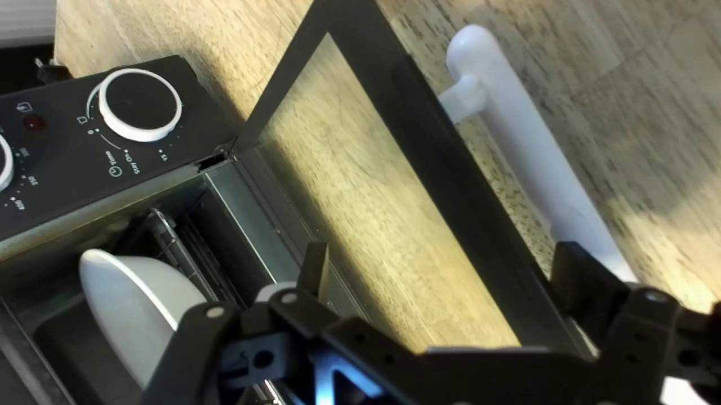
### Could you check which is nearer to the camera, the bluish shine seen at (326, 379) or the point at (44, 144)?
The bluish shine seen at (326, 379) is nearer the lens.

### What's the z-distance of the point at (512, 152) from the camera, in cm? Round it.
Depth: 17 cm.

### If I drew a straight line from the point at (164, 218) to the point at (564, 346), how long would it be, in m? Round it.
It comes to 0.23 m.

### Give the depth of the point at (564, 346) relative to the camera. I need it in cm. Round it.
Its depth is about 15 cm.

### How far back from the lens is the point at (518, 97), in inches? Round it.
About 6 in from the camera.

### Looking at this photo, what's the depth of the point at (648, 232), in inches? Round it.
7 in.

